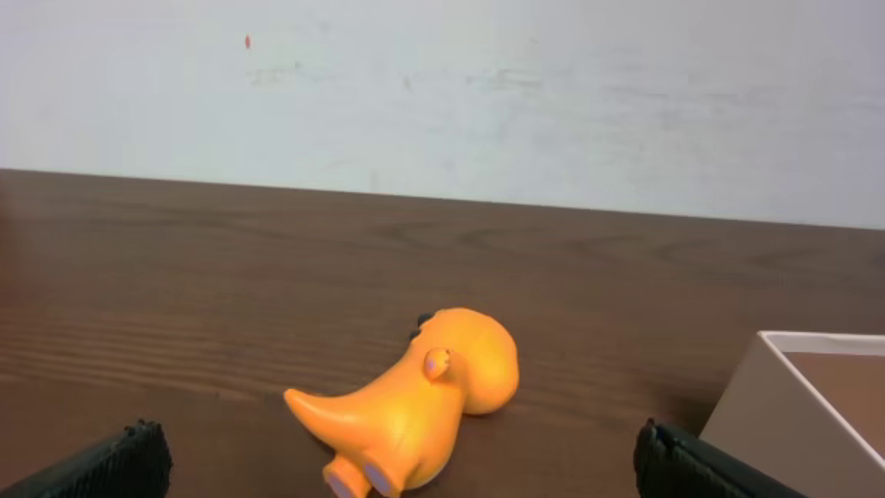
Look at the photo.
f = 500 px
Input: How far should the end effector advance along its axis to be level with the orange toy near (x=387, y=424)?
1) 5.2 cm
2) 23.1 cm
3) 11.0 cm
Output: 3
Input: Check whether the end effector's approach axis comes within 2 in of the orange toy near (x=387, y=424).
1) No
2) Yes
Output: 1
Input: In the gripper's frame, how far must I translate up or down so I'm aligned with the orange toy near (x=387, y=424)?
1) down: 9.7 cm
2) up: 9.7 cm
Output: 1
